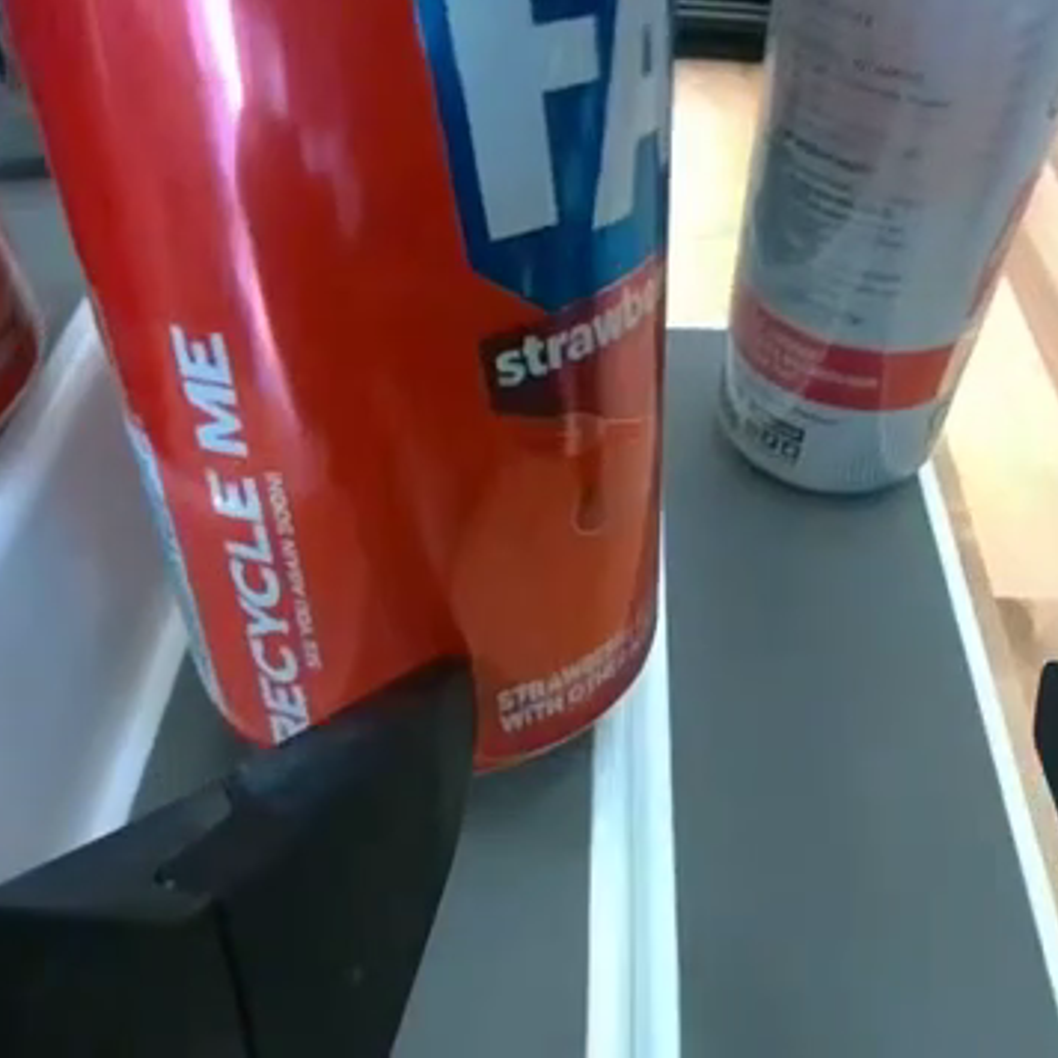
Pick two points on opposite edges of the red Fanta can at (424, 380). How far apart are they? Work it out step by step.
True span ≈ 5.3 cm
Edge pixels: (120, 380), (661, 380)
Span in the image = 661 - 120 = 541 px
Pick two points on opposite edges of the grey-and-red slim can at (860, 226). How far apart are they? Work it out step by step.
True span ≈ 5.2 cm
Edge pixels: (743, 211), (1008, 246)
Span in the image = √((1008 - 743)² + (246 - 211)²) = 267 px
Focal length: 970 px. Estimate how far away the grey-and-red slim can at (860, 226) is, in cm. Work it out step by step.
Depth = focal length · true span / span in the image = 970 · 5.2 / 267 = 18.9 cm
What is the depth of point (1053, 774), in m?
0.103
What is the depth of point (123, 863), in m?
0.061
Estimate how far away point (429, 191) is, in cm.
7.7
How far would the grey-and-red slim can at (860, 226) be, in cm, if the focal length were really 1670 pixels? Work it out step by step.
Depth = focal length · true span / span in the image = 1670 · 5.2 / 267 = 32.5 cm
